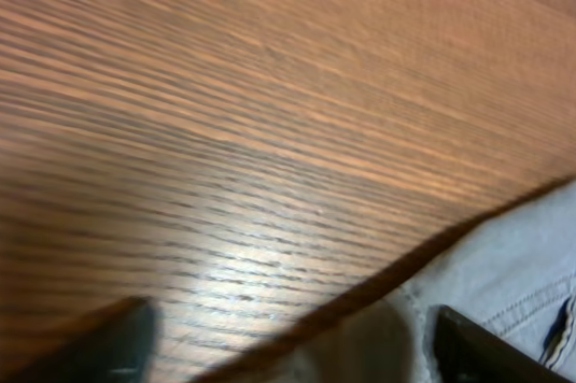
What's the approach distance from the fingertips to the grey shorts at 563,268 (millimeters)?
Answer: ~63 mm
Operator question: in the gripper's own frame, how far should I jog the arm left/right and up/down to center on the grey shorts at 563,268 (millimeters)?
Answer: right: 129 mm, then down: 32 mm
